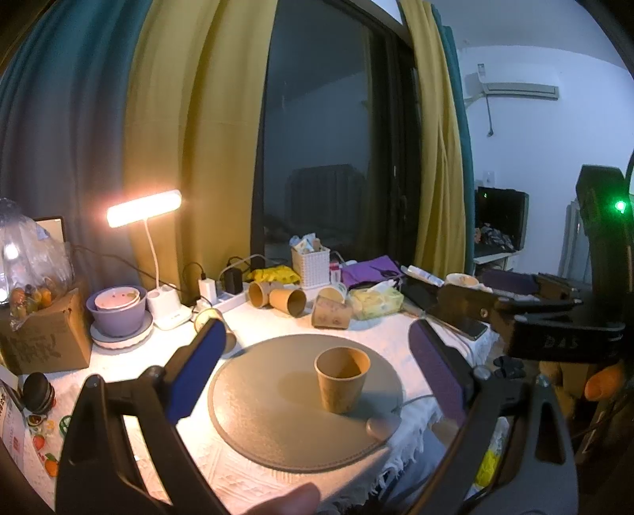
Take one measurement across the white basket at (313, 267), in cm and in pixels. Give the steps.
Real size ≈ 11.2 cm
Edge pixels: (310, 252), (312, 287)
Size in pixels = √((312 - 310)² + (287 - 252)²) = 35 px
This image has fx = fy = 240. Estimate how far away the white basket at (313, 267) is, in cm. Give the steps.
Distance from the camera = focal length · real size / size in pixels = 240 · 11.2 / 35 = 76.8 cm
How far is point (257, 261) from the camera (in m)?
0.761
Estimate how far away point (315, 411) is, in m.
0.301
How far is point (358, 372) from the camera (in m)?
0.318
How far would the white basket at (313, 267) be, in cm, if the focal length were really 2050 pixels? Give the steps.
Distance from the camera = focal length · real size / size in pixels = 2050 · 11.2 / 35 = 656.0 cm
